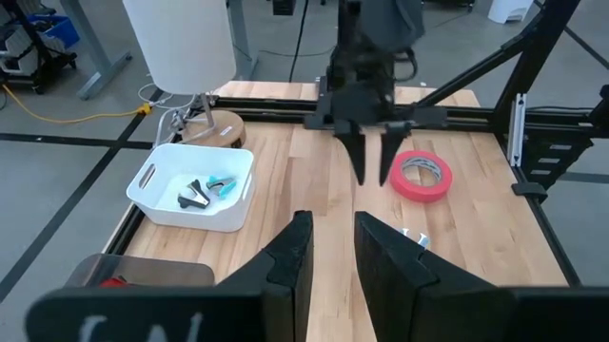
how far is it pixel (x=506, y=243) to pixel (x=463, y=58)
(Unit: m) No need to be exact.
I'd say 2.6 meters.
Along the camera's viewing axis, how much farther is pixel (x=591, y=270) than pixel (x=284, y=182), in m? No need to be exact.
Depth difference is 0.7 meters.
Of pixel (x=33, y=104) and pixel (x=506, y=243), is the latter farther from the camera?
No
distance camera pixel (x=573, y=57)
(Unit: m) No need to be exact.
About 2.6 meters from the camera.
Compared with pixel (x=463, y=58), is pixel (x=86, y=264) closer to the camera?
Yes
